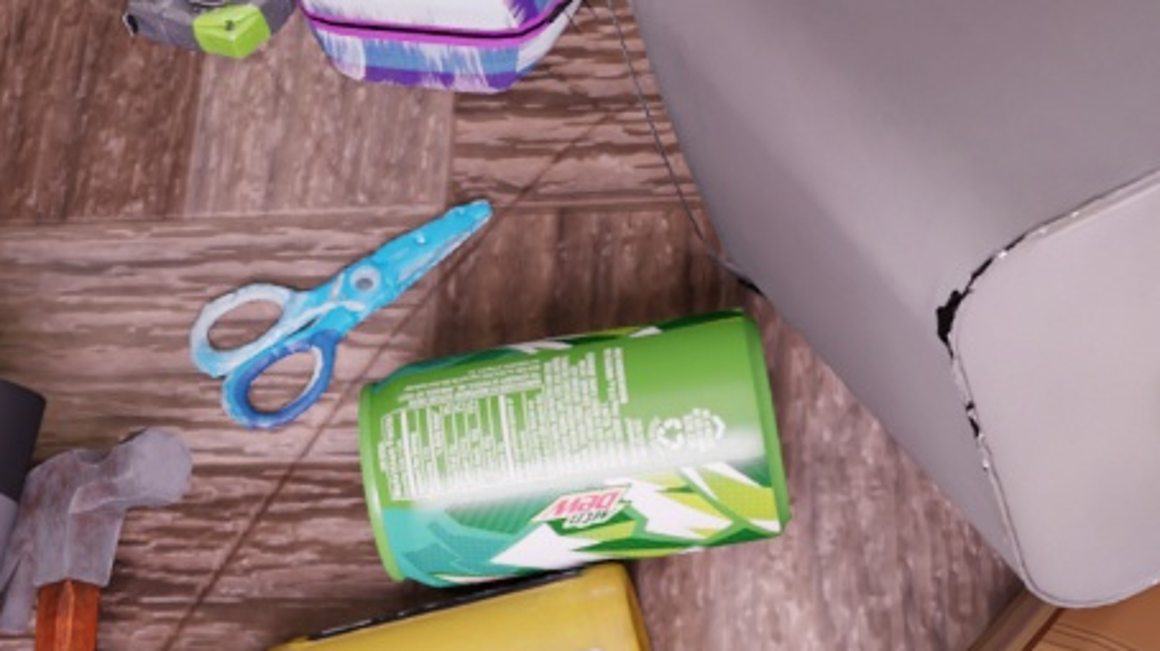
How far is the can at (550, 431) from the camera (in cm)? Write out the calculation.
Edges: (362, 485), (778, 420)
Physical size ≈ 15.1 cm
Size in pixels = √((778 - 362)² + (485 - 420)²) = 421 px
Focal length ≈ 2340 px
Depth = focal length · physical size / size in pixels = 2340 · 15.1 / 421 = 83.9 cm
